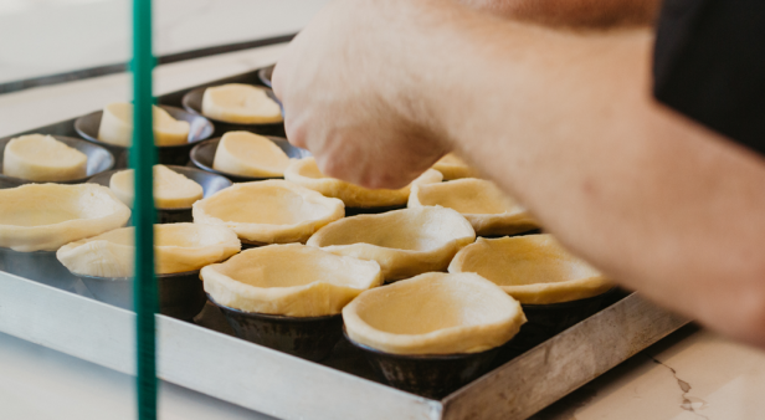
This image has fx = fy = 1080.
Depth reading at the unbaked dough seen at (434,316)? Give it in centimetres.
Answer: 48.2 centimeters
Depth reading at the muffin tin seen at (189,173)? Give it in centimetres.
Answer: 63.0 centimeters
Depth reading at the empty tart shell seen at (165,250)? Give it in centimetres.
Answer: 48.9 centimeters
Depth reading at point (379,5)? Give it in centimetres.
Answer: 35.2 centimeters
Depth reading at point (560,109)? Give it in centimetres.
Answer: 29.6 centimeters
